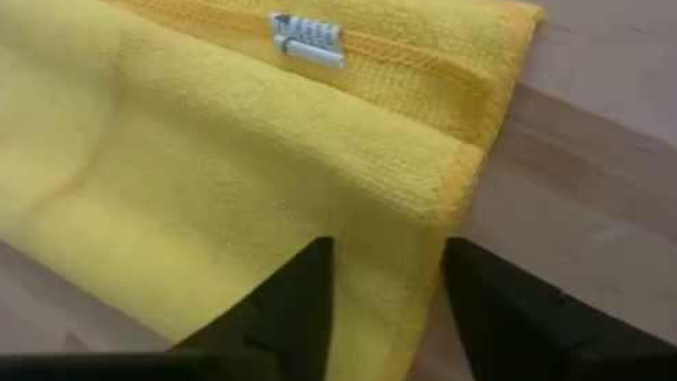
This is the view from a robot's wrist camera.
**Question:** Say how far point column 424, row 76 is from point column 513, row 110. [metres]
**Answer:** around 0.022 metres

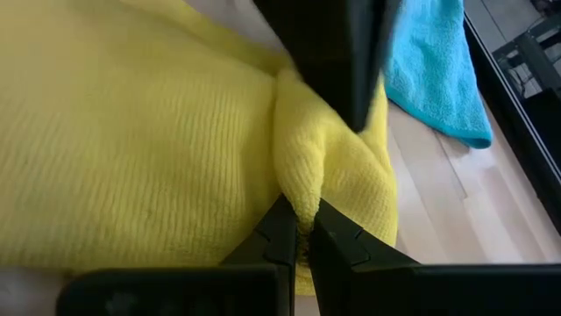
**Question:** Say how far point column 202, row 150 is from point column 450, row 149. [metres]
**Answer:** around 0.185 metres

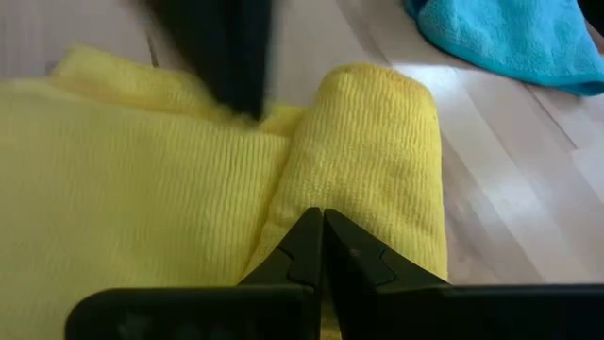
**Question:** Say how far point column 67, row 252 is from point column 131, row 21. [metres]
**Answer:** around 0.120 metres

